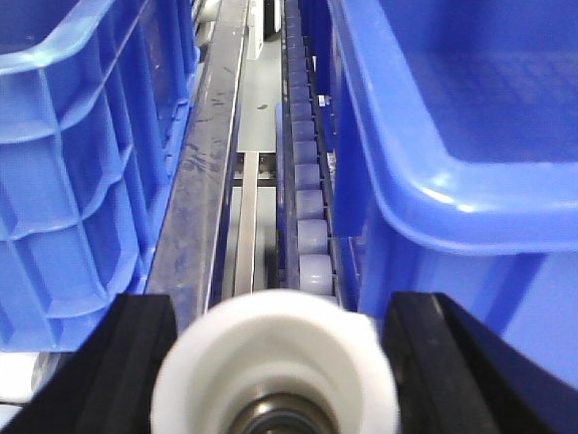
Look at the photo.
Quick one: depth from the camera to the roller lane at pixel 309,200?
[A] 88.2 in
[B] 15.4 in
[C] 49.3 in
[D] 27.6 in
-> [B]
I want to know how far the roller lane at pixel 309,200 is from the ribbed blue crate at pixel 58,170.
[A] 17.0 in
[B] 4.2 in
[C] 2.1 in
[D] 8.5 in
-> [D]
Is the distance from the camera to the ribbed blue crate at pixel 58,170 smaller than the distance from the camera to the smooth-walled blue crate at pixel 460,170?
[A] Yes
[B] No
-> [B]
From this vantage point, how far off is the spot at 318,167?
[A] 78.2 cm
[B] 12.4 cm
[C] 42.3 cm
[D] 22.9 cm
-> [C]
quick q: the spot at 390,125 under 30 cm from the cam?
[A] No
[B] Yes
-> [B]
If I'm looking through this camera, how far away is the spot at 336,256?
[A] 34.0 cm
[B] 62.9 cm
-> [A]
